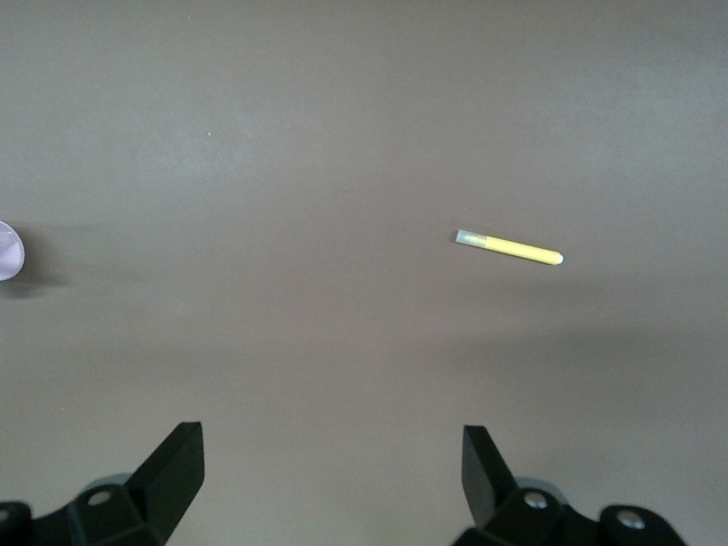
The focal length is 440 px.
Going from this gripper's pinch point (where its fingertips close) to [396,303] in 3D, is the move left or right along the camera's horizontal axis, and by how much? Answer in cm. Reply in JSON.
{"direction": "right", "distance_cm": 4.9}

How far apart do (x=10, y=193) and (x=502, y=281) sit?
63.7 cm

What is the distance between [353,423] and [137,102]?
494 millimetres

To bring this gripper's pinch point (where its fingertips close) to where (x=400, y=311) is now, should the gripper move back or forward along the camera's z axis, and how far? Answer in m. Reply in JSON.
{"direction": "forward", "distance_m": 0.405}

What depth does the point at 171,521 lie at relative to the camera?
0.410ft

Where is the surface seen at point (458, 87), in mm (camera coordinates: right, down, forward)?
(109, -222, 517)

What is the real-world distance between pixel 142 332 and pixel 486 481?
0.575m

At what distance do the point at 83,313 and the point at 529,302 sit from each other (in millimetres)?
588

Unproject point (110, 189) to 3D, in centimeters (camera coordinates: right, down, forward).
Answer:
(-32.4, -10.8, 55.3)

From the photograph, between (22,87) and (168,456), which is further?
(22,87)

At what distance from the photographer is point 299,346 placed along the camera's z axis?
583 millimetres

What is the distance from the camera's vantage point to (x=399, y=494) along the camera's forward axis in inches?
24.34

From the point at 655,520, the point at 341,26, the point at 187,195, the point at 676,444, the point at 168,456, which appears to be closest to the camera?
the point at 655,520

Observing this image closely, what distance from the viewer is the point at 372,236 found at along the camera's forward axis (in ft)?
1.814

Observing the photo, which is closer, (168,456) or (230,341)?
(168,456)

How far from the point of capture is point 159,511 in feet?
0.386

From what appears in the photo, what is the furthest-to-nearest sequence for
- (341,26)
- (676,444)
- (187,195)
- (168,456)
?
(676,444) → (187,195) → (341,26) → (168,456)

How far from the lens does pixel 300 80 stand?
522 millimetres

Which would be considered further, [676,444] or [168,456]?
[676,444]

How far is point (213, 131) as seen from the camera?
0.536 metres

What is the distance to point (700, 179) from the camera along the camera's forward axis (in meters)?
0.526

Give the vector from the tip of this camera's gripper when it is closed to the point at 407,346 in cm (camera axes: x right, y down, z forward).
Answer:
(6.4, 3.4, 41.4)

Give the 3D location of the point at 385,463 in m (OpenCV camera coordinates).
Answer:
(0.025, 0.262, 0.610)

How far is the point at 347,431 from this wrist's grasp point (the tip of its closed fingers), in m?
0.466

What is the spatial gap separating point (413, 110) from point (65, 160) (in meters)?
0.438

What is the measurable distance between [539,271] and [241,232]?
1.246 feet

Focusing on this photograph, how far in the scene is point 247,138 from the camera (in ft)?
1.759
